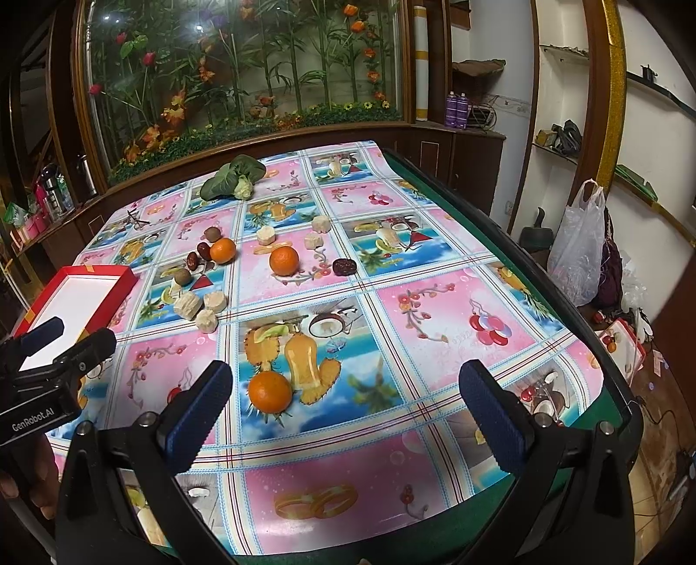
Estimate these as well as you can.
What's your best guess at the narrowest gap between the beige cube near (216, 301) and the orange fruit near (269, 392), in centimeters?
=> 10.7
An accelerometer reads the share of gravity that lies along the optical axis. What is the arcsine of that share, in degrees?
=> 40
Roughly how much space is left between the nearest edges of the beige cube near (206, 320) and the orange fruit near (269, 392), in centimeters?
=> 8.9
